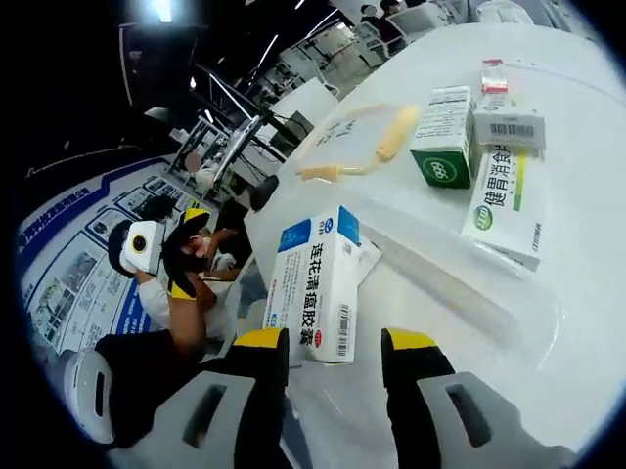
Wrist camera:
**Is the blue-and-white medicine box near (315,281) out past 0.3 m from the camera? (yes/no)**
no

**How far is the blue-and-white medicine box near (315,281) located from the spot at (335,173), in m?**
approximately 0.205 m

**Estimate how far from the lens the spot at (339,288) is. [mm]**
approximately 137 mm

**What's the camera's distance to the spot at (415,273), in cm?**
approximately 16.3 cm

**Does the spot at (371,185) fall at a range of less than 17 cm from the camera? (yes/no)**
no

